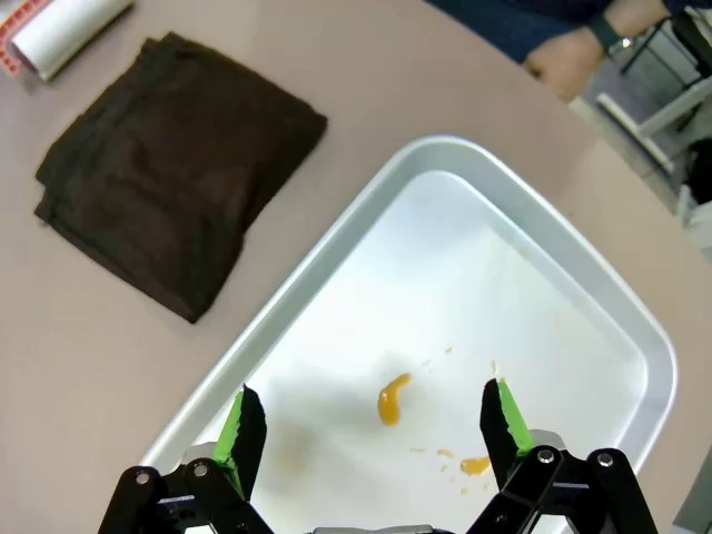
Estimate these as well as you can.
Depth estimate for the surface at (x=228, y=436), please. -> approximately 10.6 centimetres
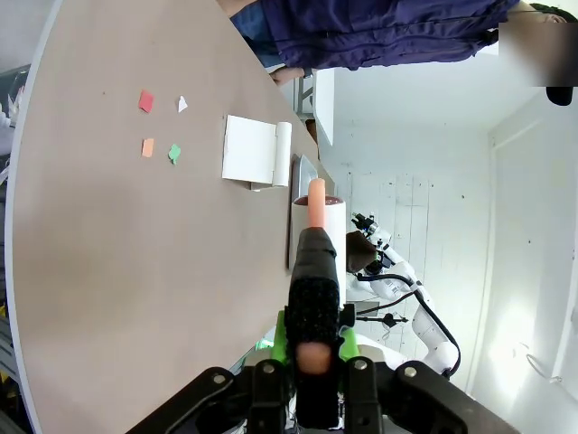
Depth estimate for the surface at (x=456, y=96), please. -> approximately 294.7 centimetres
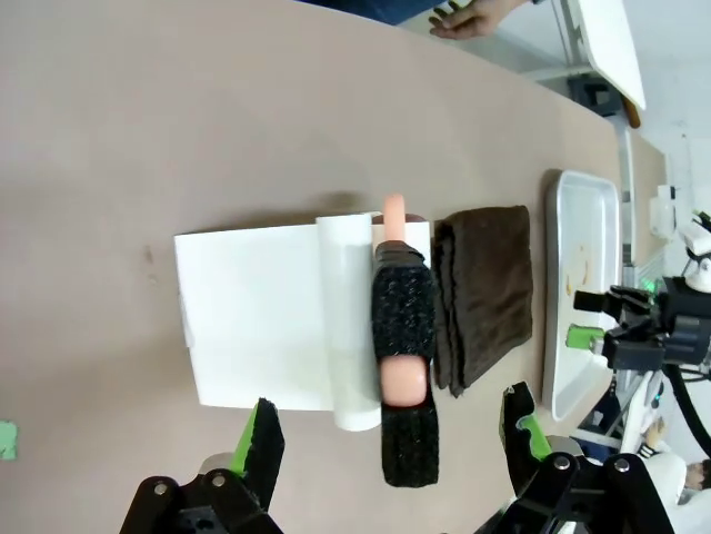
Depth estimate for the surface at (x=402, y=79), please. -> approximately 30.8 centimetres
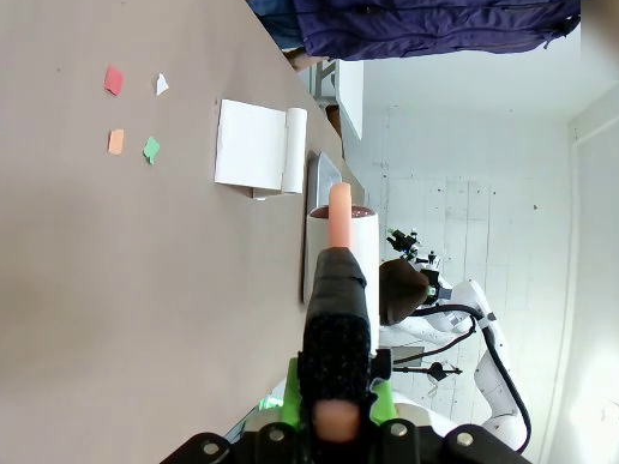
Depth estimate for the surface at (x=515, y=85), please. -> approximately 322.0 centimetres
